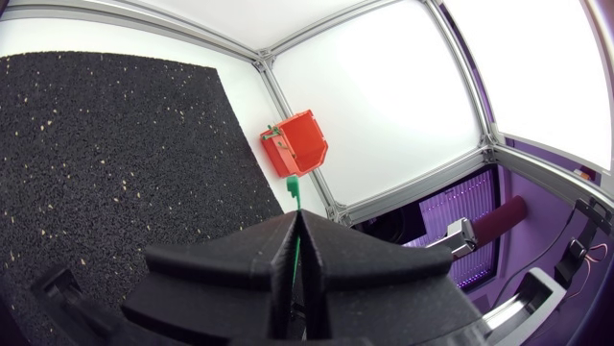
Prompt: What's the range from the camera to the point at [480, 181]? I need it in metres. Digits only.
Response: 2.148

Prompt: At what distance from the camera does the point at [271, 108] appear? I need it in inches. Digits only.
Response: 30.4

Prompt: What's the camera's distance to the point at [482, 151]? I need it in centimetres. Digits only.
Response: 65.4

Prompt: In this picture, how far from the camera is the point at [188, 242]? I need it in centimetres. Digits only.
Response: 23.5

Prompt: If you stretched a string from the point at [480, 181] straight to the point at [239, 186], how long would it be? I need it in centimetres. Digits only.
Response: 310.8

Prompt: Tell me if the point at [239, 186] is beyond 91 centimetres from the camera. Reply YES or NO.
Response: NO

